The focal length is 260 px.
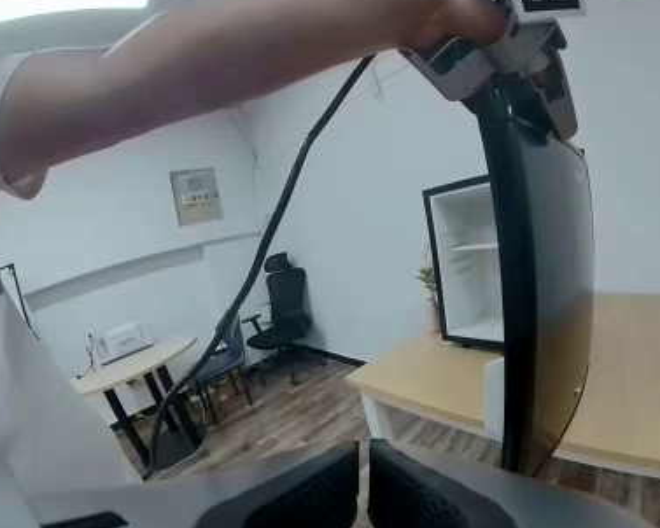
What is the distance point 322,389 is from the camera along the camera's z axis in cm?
200.2

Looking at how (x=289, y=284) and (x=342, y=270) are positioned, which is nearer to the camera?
(x=342, y=270)

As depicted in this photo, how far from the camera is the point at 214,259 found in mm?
2578

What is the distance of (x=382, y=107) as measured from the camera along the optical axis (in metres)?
1.561

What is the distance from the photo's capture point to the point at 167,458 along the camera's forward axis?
1.427m

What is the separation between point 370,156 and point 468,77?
63.98 inches

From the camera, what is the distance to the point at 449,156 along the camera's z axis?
131.7cm

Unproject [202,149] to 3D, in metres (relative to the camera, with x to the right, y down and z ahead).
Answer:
(-1.285, -1.168, 2.550)

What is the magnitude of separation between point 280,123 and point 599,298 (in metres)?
2.631

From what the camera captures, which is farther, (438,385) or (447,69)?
(438,385)

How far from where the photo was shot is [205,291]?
2.506 meters

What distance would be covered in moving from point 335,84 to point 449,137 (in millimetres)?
996

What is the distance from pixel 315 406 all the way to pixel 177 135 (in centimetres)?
277.6

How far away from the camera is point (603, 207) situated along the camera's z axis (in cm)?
79.8

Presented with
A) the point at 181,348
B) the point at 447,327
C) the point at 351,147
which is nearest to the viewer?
the point at 447,327

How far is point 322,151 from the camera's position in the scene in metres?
2.025

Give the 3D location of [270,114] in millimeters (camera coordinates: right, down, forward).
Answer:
(-586, -1439, 2454)

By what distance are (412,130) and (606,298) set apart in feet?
4.308

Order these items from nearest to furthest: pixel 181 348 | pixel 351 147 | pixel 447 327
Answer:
pixel 447 327, pixel 181 348, pixel 351 147

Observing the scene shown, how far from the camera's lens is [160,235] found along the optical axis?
7.540 feet

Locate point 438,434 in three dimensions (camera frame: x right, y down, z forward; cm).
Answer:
(58.0, 92.3, 117.5)

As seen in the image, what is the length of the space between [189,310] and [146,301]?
0.409 meters
